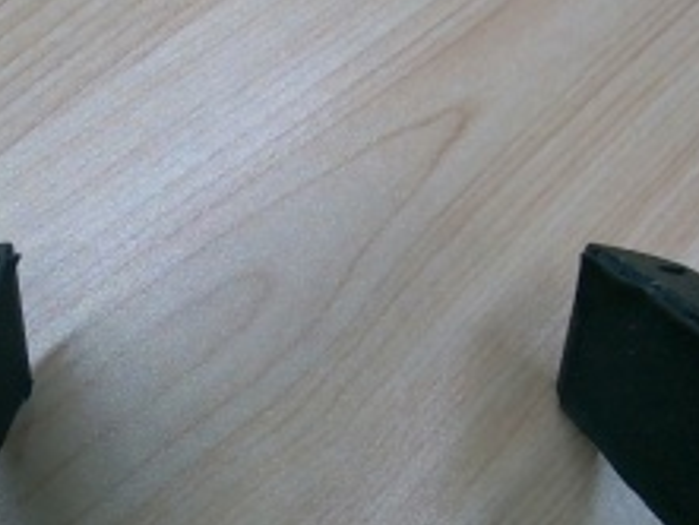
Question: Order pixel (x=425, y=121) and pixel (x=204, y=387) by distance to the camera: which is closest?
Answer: Pixel (x=204, y=387)

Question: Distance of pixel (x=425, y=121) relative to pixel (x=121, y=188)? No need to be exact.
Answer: Roughly 5 cm

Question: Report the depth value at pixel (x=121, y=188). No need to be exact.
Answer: Roughly 11 cm

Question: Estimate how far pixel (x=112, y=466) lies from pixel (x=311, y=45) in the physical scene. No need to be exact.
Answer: Roughly 8 cm

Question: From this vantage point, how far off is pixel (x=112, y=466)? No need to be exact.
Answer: Roughly 9 cm

